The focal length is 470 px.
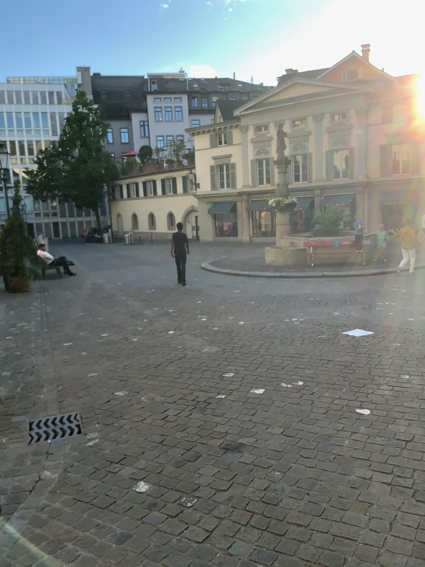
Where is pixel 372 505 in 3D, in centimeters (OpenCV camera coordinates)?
(76, 108, 226)

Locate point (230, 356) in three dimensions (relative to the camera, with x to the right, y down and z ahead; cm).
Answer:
(19, 82, 493)

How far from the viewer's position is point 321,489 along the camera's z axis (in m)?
2.40

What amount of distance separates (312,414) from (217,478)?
1.06 meters

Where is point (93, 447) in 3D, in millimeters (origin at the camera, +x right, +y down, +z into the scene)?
(-758, 1086, 3031)

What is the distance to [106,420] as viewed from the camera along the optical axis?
3.45 m

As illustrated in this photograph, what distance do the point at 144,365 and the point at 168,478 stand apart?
7.30 feet

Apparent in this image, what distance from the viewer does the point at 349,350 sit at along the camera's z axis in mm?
4883

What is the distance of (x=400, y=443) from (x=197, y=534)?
1442 millimetres

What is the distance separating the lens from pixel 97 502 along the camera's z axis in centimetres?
238

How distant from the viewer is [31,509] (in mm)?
2328

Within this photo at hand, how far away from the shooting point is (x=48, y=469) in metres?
2.76

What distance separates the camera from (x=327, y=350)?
4.93m

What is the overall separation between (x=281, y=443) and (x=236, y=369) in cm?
157

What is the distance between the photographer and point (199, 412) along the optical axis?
3506 millimetres

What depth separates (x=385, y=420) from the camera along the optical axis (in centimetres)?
319
